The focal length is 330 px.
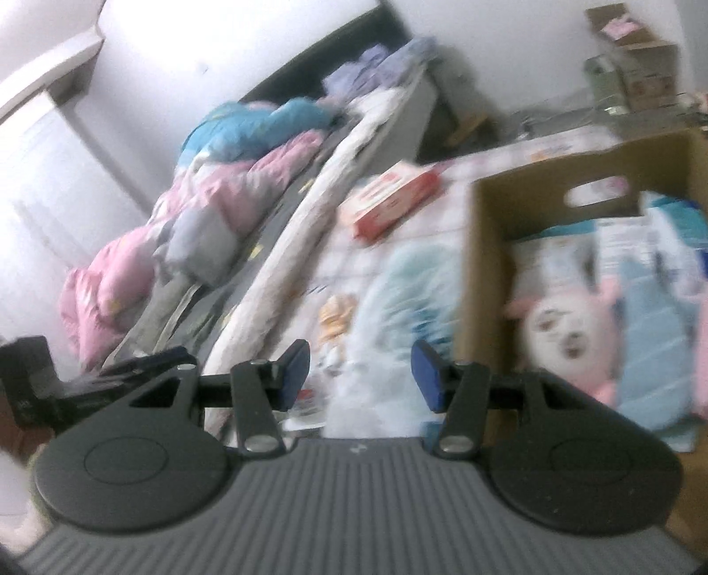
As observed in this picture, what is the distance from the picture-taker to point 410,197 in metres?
0.56

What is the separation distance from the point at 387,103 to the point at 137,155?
3.60 meters

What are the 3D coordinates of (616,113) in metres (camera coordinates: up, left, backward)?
(0.771, -1.212, -1.082)

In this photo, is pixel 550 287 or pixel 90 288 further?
pixel 90 288

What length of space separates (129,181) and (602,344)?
165.87 inches

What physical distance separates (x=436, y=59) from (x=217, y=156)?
1.29 m

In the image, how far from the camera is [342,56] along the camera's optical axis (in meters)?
1.72

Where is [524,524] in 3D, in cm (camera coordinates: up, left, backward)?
(-3.9, -2.5, -3.6)

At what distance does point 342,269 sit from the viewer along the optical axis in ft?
1.90

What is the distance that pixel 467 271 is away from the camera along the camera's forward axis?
269 mm

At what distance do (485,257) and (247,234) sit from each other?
0.78 metres

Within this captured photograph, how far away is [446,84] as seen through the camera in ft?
5.47

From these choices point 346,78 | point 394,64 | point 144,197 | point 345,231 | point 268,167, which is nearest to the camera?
point 345,231

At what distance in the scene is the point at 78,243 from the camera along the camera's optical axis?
89.36 inches

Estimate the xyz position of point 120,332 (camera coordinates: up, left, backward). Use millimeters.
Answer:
(-233, 987, -1070)

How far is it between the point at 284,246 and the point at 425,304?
41.7 cm

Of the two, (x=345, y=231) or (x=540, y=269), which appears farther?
(x=345, y=231)

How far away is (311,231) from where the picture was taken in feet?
2.21

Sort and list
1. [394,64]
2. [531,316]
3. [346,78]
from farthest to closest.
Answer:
1. [346,78]
2. [394,64]
3. [531,316]

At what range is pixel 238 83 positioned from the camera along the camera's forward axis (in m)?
2.27

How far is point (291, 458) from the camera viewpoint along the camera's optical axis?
5.4 cm

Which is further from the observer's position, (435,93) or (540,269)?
(435,93)

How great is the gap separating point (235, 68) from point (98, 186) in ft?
6.26
